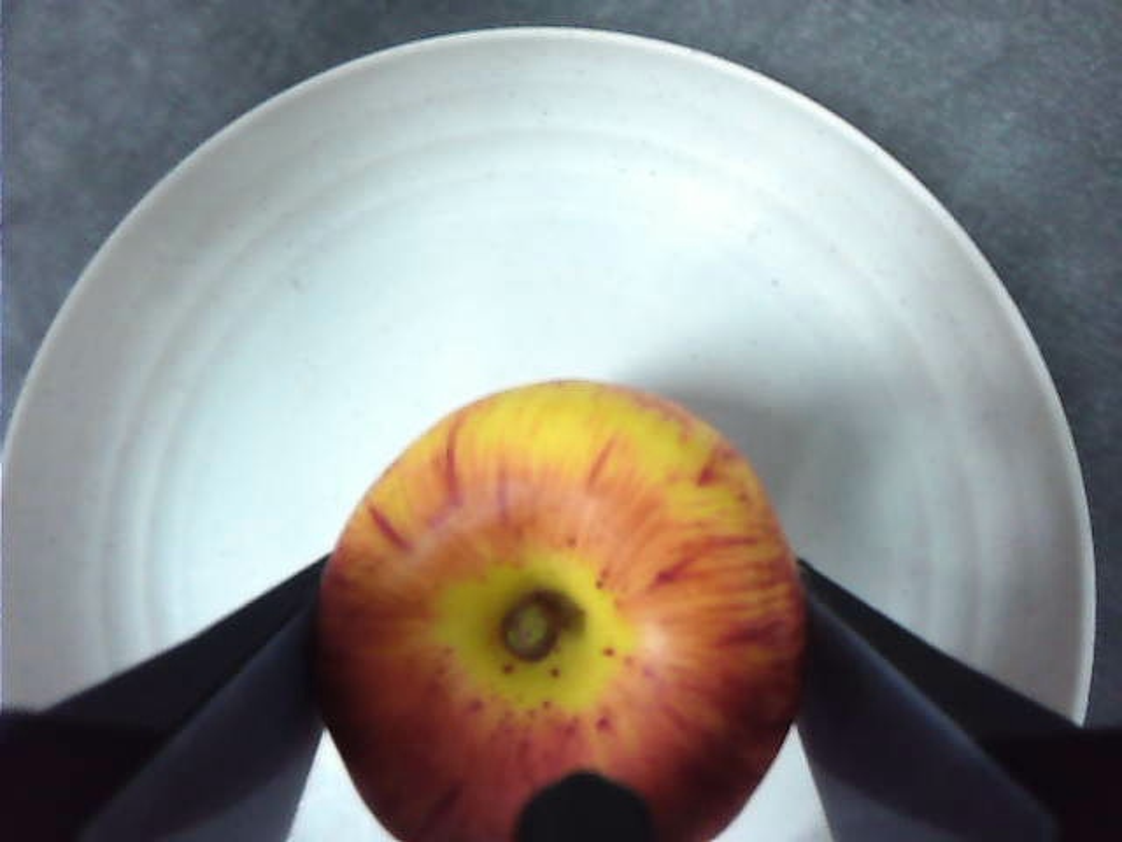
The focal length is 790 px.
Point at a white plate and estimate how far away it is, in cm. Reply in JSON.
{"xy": [458, 218], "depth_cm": 16.8}
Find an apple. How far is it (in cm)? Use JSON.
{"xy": [563, 592], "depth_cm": 9.6}
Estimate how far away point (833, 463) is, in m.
0.154
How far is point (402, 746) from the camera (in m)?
0.095
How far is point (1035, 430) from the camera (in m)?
0.135
